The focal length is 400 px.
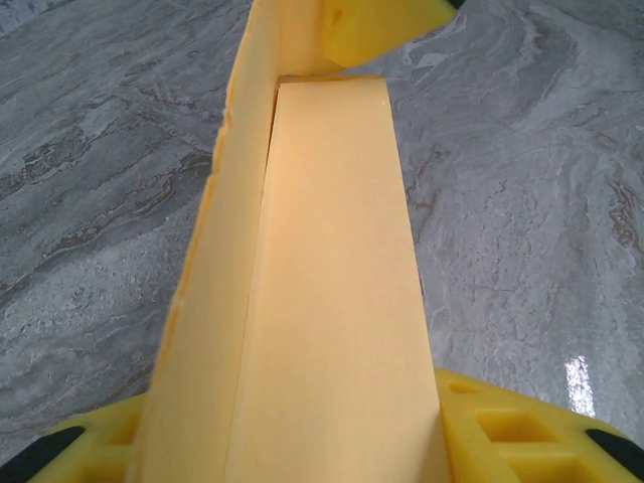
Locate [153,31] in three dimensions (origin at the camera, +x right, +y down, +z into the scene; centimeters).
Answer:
(-19.7, -23.8, 44.3)

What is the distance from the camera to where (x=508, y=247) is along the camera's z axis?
0.709 ft

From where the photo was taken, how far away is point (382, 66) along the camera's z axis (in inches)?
13.87

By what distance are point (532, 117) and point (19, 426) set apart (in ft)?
1.168

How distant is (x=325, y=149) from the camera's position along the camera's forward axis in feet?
0.361

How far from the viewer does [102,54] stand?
41.3 cm

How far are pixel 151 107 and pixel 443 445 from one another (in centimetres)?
35.6

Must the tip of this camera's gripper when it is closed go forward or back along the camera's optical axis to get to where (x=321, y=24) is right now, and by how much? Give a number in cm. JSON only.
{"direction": "forward", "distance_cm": 3.7}

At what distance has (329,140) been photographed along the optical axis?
113 mm

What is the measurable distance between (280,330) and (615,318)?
0.183 m

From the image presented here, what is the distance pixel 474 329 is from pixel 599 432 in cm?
12.9

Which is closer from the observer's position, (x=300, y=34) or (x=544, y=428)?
(x=544, y=428)

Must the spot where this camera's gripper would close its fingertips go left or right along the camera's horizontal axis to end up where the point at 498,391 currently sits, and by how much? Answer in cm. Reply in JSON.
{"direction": "right", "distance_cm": 3.2}

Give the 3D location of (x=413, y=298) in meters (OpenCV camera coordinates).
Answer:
(0.018, 0.012, 0.081)

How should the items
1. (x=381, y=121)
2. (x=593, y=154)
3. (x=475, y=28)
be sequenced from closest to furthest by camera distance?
(x=381, y=121)
(x=593, y=154)
(x=475, y=28)

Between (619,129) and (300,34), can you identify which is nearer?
(300,34)

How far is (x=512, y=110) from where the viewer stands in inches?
11.67

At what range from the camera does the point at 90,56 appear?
0.412 m

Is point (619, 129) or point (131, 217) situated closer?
point (131, 217)

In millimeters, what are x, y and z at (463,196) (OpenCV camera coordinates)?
(84, -28, 243)

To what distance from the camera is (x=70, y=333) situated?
20.2 centimetres

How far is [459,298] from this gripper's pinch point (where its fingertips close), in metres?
0.124

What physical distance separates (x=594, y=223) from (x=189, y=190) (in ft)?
0.817

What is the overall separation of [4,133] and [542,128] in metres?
0.429

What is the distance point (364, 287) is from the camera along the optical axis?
0.270 feet

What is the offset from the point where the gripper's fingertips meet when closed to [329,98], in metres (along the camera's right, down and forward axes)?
(0.000, -0.081, 0.034)

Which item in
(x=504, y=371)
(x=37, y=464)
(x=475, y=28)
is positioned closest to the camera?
(x=37, y=464)
